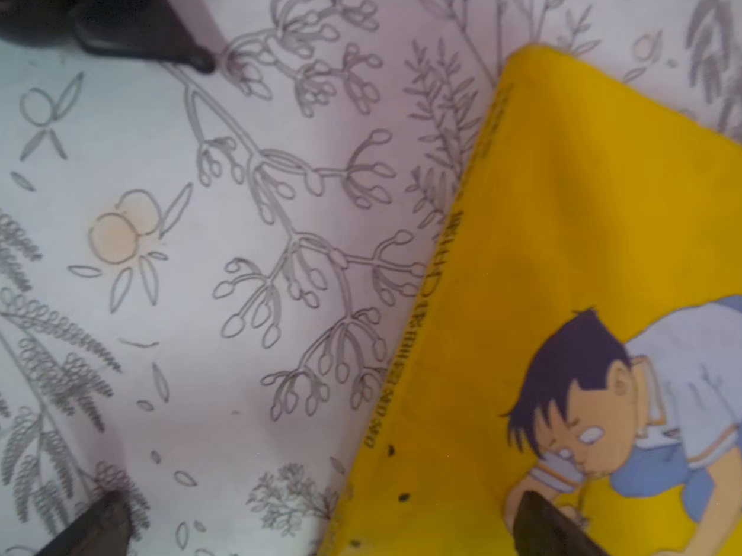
What's the move from fingertips to the cartoon boy, per gripper axis? To bring the fingertips to the cartoon boy, the gripper must move 9.0 cm right, 1.6 cm up and 1.5 cm forward.
Estimate how far the yellow book sits to the left or right of the gripper tips. I need to move sideways to line up with the yellow book, and the move is 8.4 cm right.
Tell me whether the jaws would still fall short of the yellow book once pushed 3 cm along their axis. no
How much up-down offset separates the yellow book from the TCP's approach line in the tool frame? The up/down move of the end effector in its own frame that lines it up with the yellow book is 2.7 cm up.
